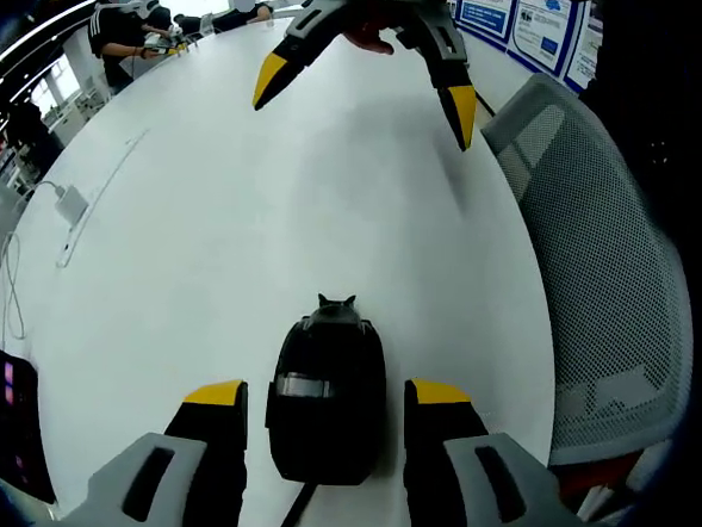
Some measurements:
Distance of point (312, 276) from camera < 35 cm? True or false?
Answer:
true
distance from camera to point (411, 88)? I need it in centimetres. Round it. Leave out the unit.
Answer:
37
Point (236, 93) or point (441, 227), farther from camera?
Answer:
point (236, 93)
Estimate how far point (441, 227) lies from point (312, 276) in the physical scene. I need it in centimetres. Round it. Leave out the unit.
Answer:
13
Work out how far point (130, 365) is from the camera's viewpoint. I need it in centimetres. Round it. Leave out the unit.
Answer:
14
